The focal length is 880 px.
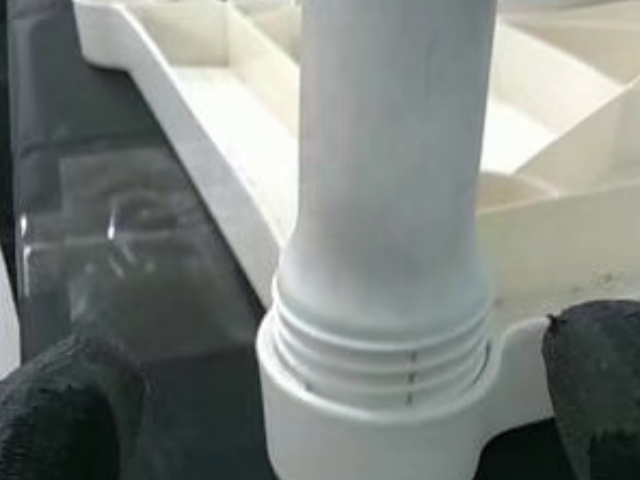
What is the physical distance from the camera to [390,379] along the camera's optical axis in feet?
0.576

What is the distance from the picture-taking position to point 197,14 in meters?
0.401

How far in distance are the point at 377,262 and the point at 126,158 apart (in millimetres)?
227

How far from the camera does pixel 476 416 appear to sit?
0.189 m

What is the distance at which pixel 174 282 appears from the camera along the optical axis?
11.36 inches

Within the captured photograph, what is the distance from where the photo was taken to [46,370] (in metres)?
0.084

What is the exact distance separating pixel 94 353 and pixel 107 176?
0.277 m

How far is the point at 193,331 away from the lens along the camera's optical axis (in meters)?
0.264

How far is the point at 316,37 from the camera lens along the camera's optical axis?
0.501 ft

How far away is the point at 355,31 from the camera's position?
0.147 m

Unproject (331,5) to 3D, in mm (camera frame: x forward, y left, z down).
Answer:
(147, -2, -40)

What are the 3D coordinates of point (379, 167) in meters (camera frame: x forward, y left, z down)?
(0.158, -0.011, -0.013)

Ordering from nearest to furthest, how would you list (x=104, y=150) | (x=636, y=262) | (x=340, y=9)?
(x=340, y=9), (x=636, y=262), (x=104, y=150)

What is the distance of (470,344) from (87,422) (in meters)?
0.113

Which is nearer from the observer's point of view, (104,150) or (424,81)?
(424,81)

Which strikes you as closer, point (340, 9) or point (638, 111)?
point (340, 9)

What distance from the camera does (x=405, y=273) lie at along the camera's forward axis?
6.63 inches

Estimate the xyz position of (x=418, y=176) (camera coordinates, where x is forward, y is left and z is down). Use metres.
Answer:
(0.159, -0.018, -0.012)

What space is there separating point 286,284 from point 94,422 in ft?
0.336

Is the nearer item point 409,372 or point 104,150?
point 409,372

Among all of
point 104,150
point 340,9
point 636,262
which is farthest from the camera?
point 104,150
